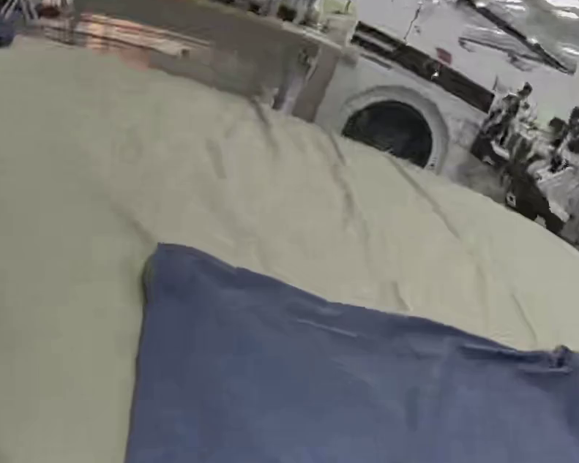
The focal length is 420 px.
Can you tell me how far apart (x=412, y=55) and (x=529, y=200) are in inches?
131.48

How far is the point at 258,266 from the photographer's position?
13.57 inches

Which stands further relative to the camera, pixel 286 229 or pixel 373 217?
pixel 373 217

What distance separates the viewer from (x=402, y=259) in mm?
476

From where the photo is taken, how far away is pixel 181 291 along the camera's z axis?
27.1 centimetres

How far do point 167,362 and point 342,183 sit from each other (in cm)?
43.4

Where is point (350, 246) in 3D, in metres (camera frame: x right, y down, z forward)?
(0.065, 0.015, 0.447)

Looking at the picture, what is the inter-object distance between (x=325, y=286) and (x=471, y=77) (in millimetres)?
1342

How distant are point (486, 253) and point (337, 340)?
44.3cm

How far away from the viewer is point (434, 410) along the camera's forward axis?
11.19 inches

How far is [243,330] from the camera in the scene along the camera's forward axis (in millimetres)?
267

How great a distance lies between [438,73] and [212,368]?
139.1 cm

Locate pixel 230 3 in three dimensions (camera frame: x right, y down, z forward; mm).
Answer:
(-164, -710, 1170)

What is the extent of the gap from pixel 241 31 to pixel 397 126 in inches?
26.10

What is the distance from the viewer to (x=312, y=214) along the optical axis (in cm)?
47.3

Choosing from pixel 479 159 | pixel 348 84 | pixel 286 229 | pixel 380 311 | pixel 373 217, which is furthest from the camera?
pixel 479 159

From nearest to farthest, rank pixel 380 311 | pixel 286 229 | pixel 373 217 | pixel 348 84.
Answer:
pixel 380 311, pixel 286 229, pixel 373 217, pixel 348 84

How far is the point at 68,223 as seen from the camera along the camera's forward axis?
0.290m

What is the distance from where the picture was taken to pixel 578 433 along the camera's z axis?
0.334 metres

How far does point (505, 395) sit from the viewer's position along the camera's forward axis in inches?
13.20

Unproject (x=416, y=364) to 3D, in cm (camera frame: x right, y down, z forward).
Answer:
(10.5, 10.6, 31.9)

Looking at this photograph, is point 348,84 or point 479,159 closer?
point 348,84

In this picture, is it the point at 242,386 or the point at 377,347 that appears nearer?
the point at 242,386
